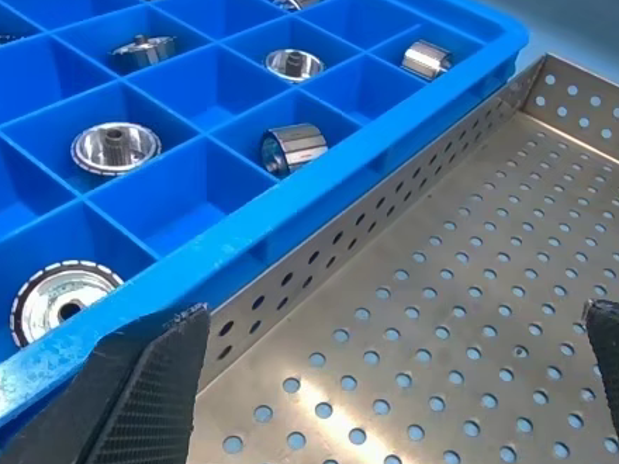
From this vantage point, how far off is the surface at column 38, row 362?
Approximately 13.8 cm
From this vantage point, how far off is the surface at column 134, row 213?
Approximately 23.2 cm
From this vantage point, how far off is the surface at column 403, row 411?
Approximately 21.2 cm
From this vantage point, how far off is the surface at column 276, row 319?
Approximately 22.8 cm
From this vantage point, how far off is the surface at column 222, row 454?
Approximately 19.0 cm
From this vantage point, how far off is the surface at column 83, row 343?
Approximately 14.4 cm
